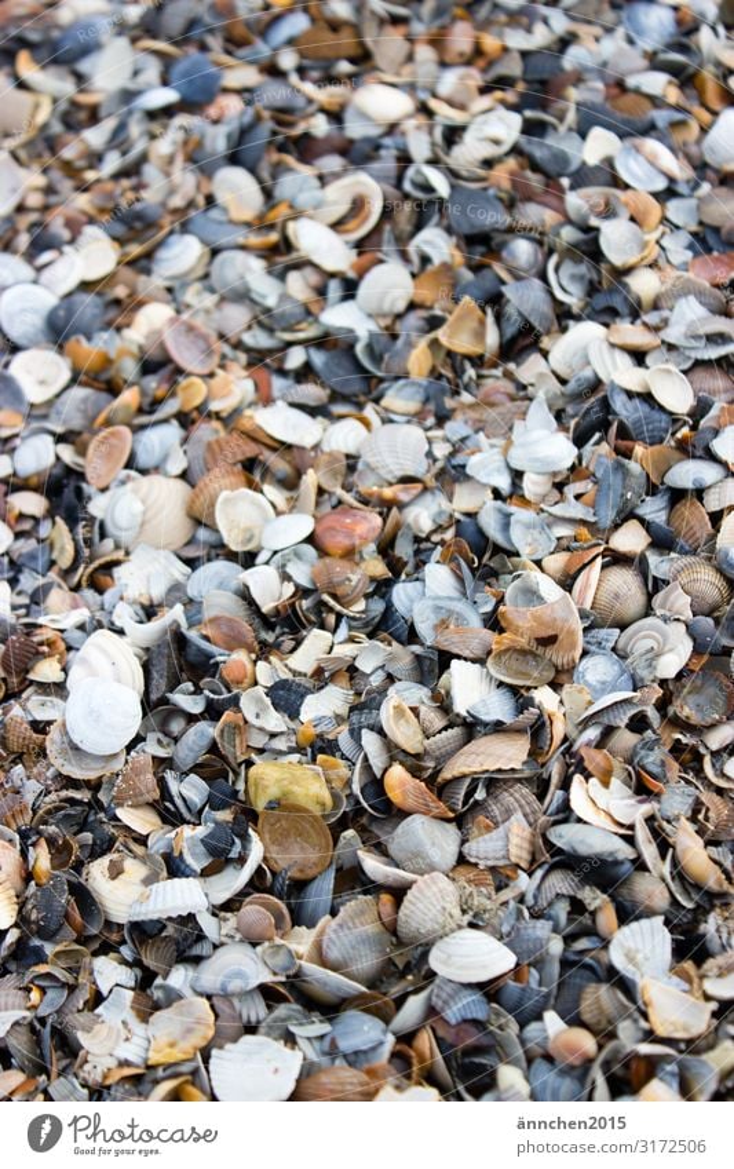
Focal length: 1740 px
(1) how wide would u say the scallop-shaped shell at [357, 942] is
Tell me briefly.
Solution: roughly 2.6 centimeters
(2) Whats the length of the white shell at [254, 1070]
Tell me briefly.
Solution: About 2.7 centimeters.
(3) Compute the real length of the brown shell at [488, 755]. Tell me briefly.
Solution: 3.1 centimeters or so.
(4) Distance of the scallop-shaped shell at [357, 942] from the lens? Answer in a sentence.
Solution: That's 53.7 centimeters.
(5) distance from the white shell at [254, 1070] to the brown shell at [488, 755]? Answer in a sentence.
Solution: It comes to 12.1 centimeters.
